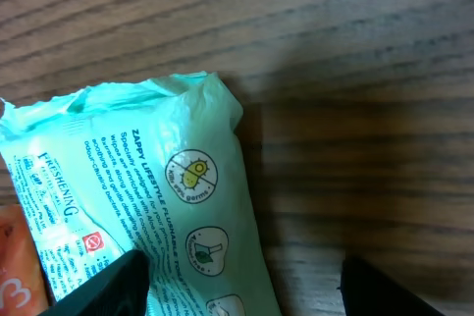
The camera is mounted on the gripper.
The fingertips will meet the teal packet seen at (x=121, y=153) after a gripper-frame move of 4 centimetres left, 3 centimetres up and 1 centimetre forward.
